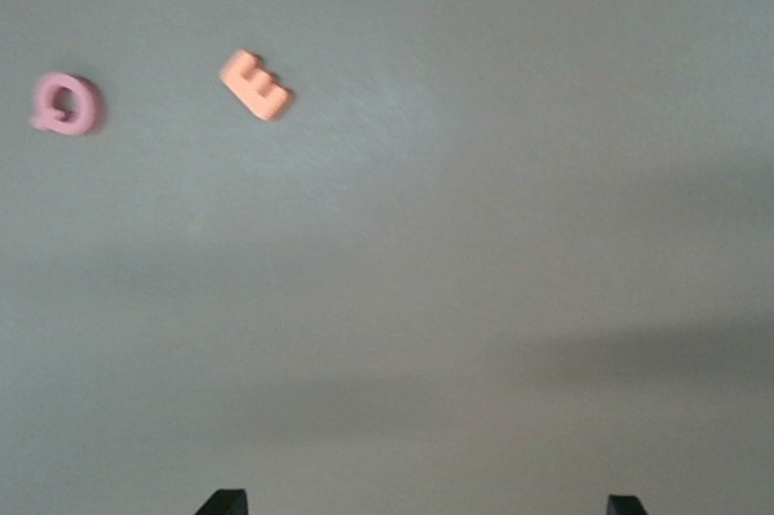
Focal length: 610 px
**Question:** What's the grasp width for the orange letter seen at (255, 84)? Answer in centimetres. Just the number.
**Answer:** 2.2

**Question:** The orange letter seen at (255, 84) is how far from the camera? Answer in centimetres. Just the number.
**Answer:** 30.7

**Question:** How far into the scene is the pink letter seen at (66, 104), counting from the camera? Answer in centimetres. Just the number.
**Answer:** 33.1

